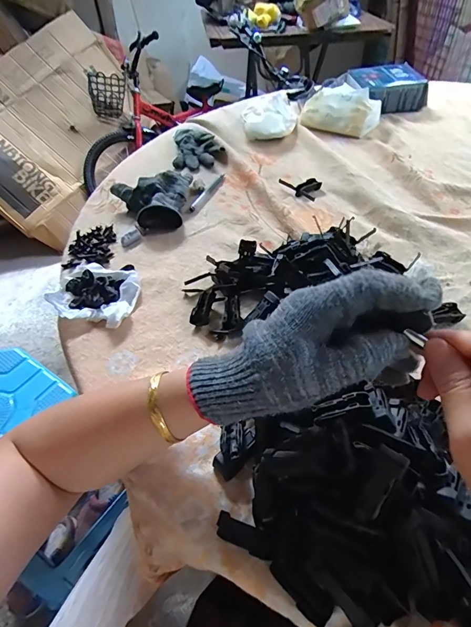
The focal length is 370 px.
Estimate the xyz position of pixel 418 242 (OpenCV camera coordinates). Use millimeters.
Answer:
(250, -97, 504)

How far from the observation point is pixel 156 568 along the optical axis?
13.76 inches

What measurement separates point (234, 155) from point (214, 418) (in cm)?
58.0

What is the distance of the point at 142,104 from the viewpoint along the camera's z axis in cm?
211.3

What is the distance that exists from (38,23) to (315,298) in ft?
9.252

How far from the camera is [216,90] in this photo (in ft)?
7.272

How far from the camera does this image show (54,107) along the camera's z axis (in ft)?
6.879

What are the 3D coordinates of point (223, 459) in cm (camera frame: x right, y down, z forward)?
(-1.0, 12.2, 30.7)

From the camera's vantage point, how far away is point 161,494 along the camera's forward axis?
0.302 metres

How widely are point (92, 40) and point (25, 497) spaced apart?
2.635 metres

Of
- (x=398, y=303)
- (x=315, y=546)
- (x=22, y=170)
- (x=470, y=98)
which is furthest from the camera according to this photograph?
(x=22, y=170)

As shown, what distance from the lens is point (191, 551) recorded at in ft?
0.927

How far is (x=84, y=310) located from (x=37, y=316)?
4.824 feet

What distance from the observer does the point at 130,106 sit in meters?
2.079

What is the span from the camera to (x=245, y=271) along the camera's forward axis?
431mm

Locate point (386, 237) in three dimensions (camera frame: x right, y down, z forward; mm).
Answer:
(210, -107, 513)

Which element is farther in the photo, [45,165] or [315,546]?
[45,165]

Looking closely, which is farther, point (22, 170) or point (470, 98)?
point (22, 170)

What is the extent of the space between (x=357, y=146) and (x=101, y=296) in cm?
57.6

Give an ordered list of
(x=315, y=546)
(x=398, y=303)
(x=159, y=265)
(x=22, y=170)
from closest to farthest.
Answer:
(x=398, y=303)
(x=315, y=546)
(x=159, y=265)
(x=22, y=170)

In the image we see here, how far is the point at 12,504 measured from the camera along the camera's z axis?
257 millimetres

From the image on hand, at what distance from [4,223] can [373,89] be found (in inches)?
88.54

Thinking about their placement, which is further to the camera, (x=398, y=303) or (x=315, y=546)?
(x=315, y=546)
